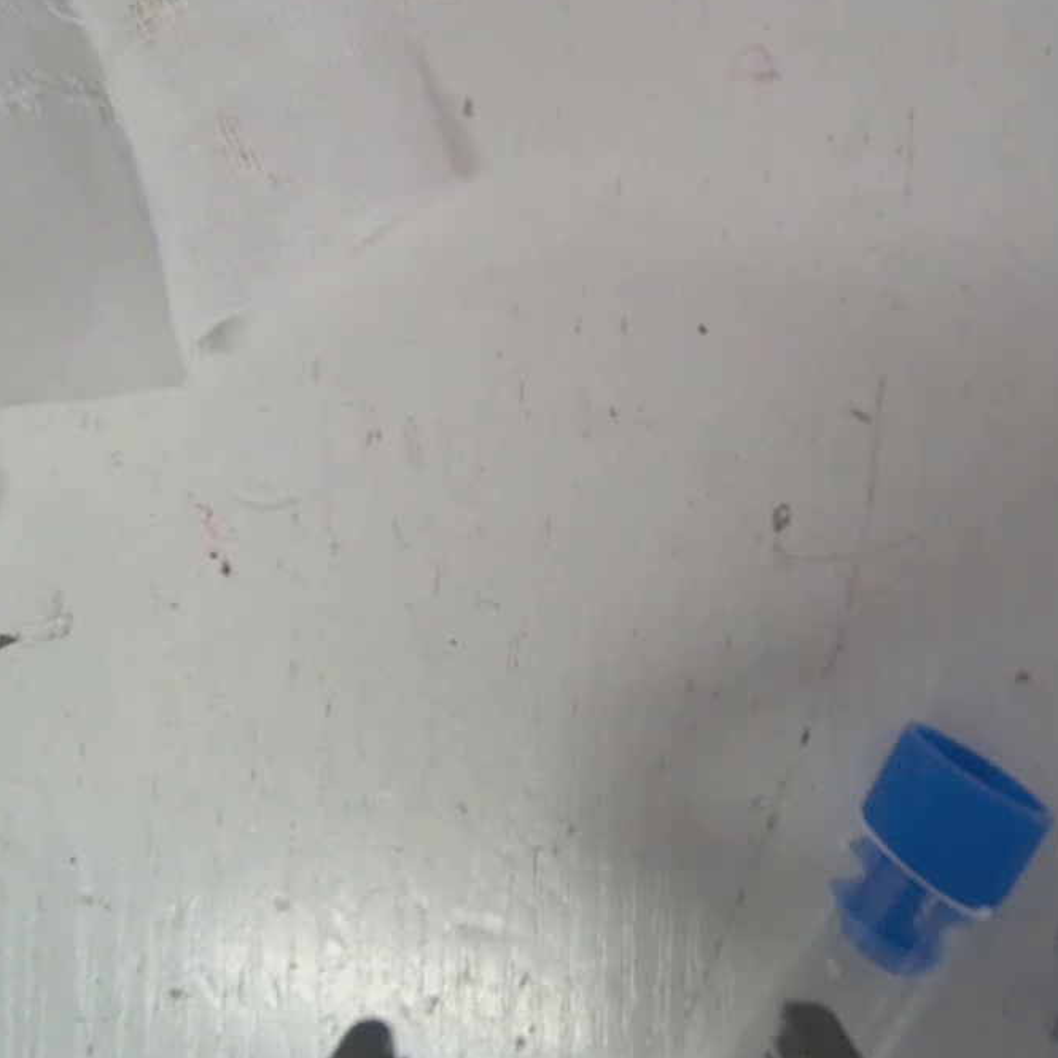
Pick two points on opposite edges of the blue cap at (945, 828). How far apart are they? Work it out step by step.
True size: about 1.3 cm
Opposite edges: (914, 875), (989, 763)
Size in the image = sqrt((989 - 914)^2 + (875 - 763)^2) = 135 px
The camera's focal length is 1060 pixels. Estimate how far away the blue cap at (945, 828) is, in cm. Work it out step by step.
Distance from the camera = focal length * true size / size in the image = 1060 * 1.3 / 135 = 10.2 cm
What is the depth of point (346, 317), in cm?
12.7
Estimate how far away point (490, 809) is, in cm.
12.4
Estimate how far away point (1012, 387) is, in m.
0.110
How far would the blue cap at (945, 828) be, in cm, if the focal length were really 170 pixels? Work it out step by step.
Distance from the camera = focal length * true size / size in the image = 170 * 1.3 / 135 = 1.6 cm
